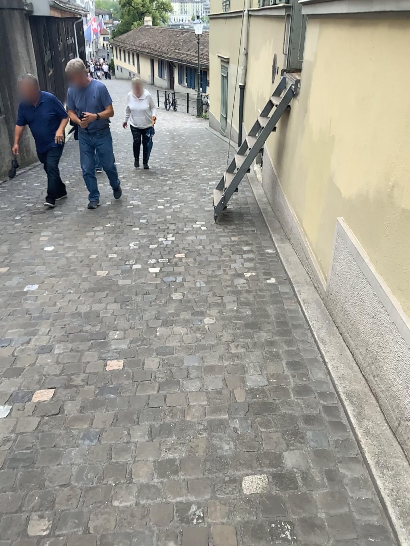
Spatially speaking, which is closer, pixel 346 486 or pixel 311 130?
pixel 346 486

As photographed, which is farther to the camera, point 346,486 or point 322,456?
point 322,456

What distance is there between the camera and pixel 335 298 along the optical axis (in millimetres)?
2639

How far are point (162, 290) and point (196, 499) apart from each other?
6.11 ft

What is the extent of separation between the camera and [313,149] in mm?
3395

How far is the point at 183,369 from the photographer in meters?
2.40

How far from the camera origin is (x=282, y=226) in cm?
455

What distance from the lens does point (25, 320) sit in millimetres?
2975

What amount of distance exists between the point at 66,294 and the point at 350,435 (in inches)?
87.4

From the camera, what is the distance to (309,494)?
5.39ft

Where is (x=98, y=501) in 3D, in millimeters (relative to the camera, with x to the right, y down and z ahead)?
(-382, 845, 1633)

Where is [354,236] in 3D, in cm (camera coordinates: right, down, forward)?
(77, -16, 232)

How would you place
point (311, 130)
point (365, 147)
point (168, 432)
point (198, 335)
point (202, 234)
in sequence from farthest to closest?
point (202, 234)
point (311, 130)
point (198, 335)
point (365, 147)
point (168, 432)

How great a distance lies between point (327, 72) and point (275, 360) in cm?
200

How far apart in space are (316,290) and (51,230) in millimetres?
3072

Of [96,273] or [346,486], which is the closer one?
[346,486]

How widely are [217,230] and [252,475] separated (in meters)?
3.18

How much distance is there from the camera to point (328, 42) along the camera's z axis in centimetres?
304

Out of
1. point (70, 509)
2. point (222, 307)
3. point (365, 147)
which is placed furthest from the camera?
point (222, 307)

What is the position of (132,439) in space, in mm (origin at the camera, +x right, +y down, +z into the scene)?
(-304, 732, 1923)

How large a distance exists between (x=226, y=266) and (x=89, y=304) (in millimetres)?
1193

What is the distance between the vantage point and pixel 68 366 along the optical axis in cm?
245

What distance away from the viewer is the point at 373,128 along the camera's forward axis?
2.14m
